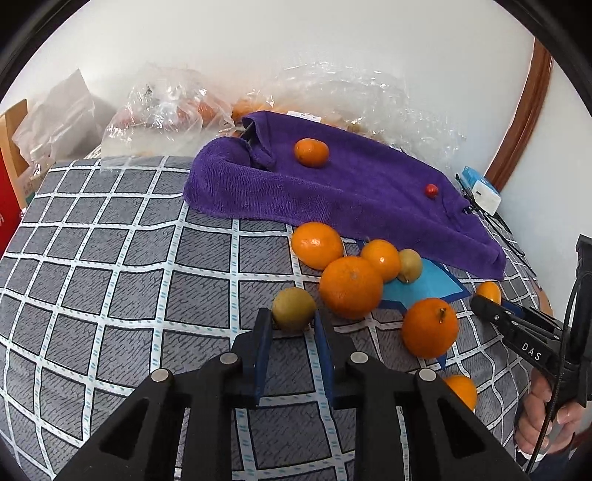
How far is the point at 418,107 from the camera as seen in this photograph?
15.05 inches

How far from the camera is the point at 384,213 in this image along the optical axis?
6.75 inches

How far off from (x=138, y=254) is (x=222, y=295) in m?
0.07

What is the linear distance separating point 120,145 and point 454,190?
479 millimetres

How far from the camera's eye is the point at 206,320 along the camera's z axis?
0.12m

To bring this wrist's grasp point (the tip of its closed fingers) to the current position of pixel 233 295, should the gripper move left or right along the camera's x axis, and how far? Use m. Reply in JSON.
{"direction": "left", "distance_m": 0.035}

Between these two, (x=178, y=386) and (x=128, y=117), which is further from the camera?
(x=128, y=117)

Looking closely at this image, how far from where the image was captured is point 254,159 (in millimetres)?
202

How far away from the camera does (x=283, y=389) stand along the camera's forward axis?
0.10m

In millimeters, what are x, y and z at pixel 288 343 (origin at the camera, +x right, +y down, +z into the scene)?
(-3, 48, 120)

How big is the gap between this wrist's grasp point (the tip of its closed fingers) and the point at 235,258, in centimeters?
5.4

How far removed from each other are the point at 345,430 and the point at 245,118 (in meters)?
0.34

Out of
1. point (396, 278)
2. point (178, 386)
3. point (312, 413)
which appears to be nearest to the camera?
point (178, 386)

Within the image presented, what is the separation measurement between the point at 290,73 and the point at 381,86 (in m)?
0.19

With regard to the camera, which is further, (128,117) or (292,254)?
(128,117)

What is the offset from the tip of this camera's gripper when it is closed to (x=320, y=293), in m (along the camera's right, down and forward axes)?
(0.017, -0.013, 0.004)

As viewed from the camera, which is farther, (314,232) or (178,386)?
(314,232)

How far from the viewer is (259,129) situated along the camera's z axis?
0.24m

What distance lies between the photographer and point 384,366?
0.07 meters

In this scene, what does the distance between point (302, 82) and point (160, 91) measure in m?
0.24

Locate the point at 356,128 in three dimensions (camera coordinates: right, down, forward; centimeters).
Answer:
(11.5, -23.3, 35.5)

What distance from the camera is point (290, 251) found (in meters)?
0.16

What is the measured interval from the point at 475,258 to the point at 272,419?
25.5cm

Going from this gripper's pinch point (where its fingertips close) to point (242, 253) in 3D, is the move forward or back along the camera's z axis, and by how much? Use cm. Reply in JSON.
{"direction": "forward", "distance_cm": 2.4}

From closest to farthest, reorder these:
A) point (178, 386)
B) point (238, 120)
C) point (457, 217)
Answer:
point (178, 386), point (457, 217), point (238, 120)

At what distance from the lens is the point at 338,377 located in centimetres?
6.8

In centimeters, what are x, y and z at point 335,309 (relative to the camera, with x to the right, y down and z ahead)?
(2.5, 3.0, 12.8)
